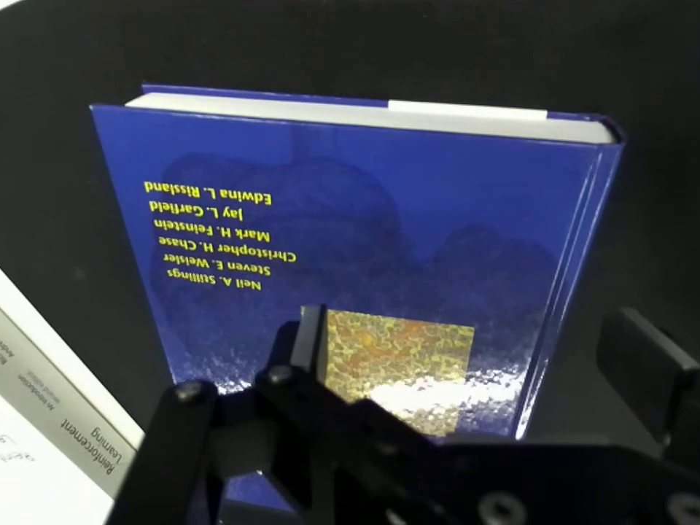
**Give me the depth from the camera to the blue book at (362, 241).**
Approximately 19.5 cm

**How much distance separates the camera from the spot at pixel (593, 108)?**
Approximately 18.2 cm

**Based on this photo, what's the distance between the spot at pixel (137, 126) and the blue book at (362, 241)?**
Approximately 9.3 cm

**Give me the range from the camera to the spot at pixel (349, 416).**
Approximately 9.7 cm

